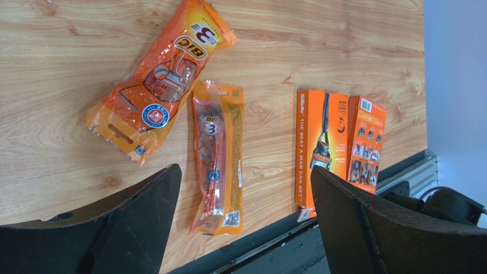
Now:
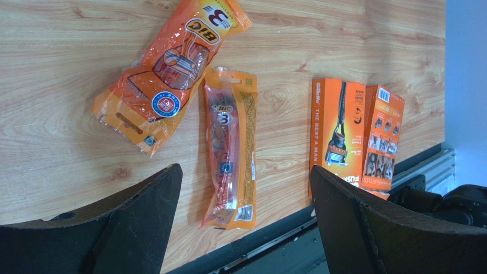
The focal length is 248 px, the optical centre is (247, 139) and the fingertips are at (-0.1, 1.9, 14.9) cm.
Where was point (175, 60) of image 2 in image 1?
[165, 74]
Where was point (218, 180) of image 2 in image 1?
[205, 187]
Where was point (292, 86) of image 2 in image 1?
[277, 97]
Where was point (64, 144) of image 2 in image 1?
[57, 153]
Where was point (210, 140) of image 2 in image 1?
[199, 150]
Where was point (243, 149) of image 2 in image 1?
[230, 157]
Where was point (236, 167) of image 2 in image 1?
[223, 175]
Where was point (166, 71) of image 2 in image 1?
[155, 85]
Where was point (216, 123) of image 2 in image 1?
[204, 133]
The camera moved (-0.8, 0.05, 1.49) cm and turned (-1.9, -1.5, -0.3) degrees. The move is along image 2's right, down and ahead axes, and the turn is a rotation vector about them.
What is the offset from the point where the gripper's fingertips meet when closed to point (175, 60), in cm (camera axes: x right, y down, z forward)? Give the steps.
Match in image 1: (165, 74)
Lens distortion: small
Corrected for the turn = (165, 74) rotated by (1.9, 1.5, 0.3) degrees = (172, 65)
Parallax in y = 65 − 60 = 5 px, too small to triangulate
Estimated depth ≈ 22.6 cm
Right of the camera = (x − centre x) × depth / focal length = (175 − 247) × 22.6 / 248 = -6.6 cm
Down from the camera = (y − centre y) × depth / focal length = (60 − 139) × 22.6 / 248 = -7.2 cm
From the fingertips = (right, down, depth) − fingertips = (-6.6, -7.2, 22.6) − (-0.1, 1.9, 14.9) = (-6.5, -9.1, 7.7) cm
Between the fingers? no
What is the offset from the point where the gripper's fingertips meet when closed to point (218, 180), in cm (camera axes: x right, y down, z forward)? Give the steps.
Match in image 1: (205, 187)
Lens distortion: small
Corrected for the turn = (205, 187) rotated by (1.9, 1.5, 0.3) degrees = (212, 178)
Parallax in x = 212 − 218 = -6 px, too small to triangulate
Estimated depth ≈ 25.3 cm
Right of the camera = (x − centre x) × depth / focal length = (218 − 247) × 25.3 / 248 = -3.0 cm
Down from the camera = (y − centre y) × depth / focal length = (180 − 139) × 25.3 / 248 = 4.2 cm
From the fingertips = (right, down, depth) − fingertips = (-3.0, 4.2, 25.3) − (-0.1, 1.9, 14.9) = (-2.9, 2.3, 10.4) cm
Between the fingers? no
